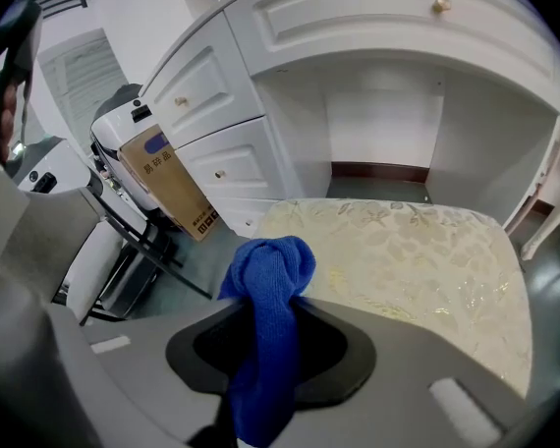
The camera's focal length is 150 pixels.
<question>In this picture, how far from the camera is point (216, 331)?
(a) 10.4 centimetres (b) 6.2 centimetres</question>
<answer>b</answer>
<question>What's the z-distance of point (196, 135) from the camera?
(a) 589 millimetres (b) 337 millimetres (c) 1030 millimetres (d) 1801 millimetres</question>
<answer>b</answer>
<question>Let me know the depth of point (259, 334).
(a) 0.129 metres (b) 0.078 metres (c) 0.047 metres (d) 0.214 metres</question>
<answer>b</answer>
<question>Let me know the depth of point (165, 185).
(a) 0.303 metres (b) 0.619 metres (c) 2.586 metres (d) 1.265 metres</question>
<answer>b</answer>
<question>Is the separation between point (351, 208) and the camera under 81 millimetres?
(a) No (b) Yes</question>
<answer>a</answer>
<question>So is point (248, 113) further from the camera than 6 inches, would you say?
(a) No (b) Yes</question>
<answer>b</answer>
